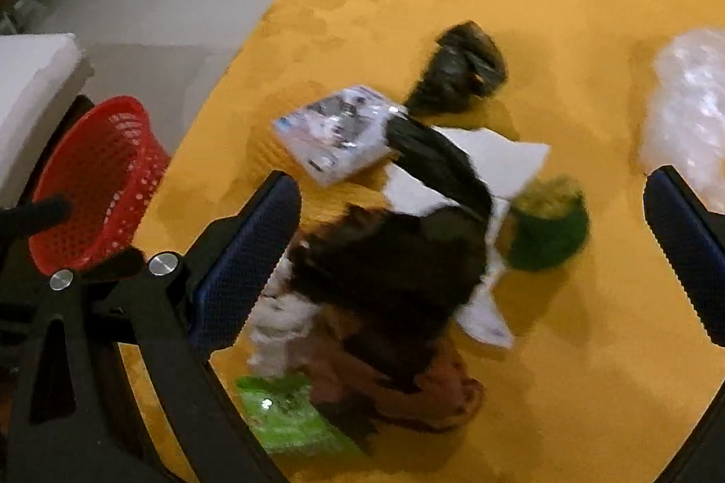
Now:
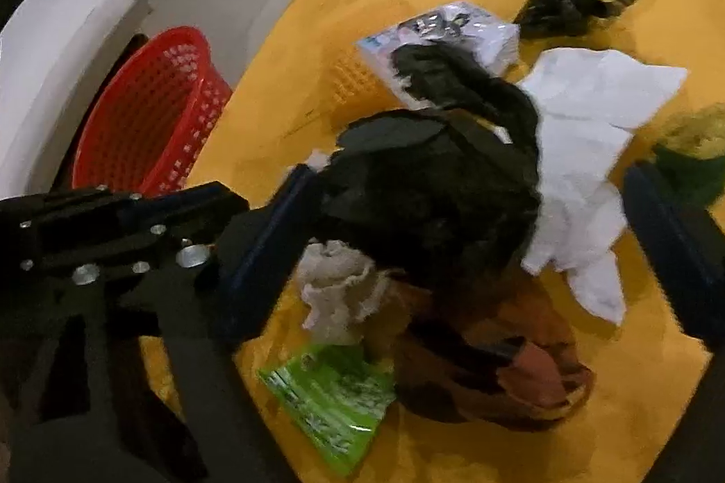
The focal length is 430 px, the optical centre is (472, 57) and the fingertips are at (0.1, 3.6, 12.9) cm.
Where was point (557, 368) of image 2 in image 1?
[458, 380]
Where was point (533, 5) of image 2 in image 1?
[420, 88]
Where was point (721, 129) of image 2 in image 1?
[560, 194]
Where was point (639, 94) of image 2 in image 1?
[507, 167]
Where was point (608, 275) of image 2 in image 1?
[491, 311]
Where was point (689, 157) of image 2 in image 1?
[536, 217]
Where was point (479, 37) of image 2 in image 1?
[372, 119]
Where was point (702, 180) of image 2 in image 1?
[548, 236]
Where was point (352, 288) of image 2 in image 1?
[292, 340]
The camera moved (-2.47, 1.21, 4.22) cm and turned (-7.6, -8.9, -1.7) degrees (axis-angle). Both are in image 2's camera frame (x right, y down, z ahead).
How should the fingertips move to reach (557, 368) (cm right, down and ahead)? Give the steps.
Same point in image 1: (458, 380)
Lens distortion: too large to triangulate
Depth ≈ 11.0 cm
Right of the camera ≈ 2.8 cm
Down from the camera ≈ 10.1 cm
From the fingertips = (right, down, depth) - fingertips = (2.8, 10.1, 11.0) - (0.1, 3.6, 12.9) = (2.7, 6.5, -1.9) cm
Would the fingertips close on that exact spot? no
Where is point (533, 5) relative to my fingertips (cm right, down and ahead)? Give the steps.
Same point in image 1: (420, 88)
Lens distortion: small
Without the rotation = (420, 88) rotated by (7.6, 8.9, 1.7) degrees = (487, 30)
Parallax in x = 487 - 533 = -46 px
Pixels from centre = 487 - 472 = 15 px
Depth = (focal length * move right - pixels from centre * move ahead) / parallax = (430 * (-2.47) - 15 * 4.22) / (-46) = (-1062.1 - 63.3) / (-46) = -1125.4 / (-46) = 24.5 cm
Right of the camera = (x - centre x) * depth / focal length = (533 - 472) * 24.5 / 430 = 3.5 cm
Down from the camera = (y - centre y) * depth / focal length = (5 - 57) * 24.5 / 430 = -3.0 cm
From the fingertips = (right, down, depth) - fingertips = (3.5, -3.0, 24.5) - (0.1, 3.6, 12.9) = (3.4, -6.6, 11.6) cm
Would the fingertips close on that exact spot? no
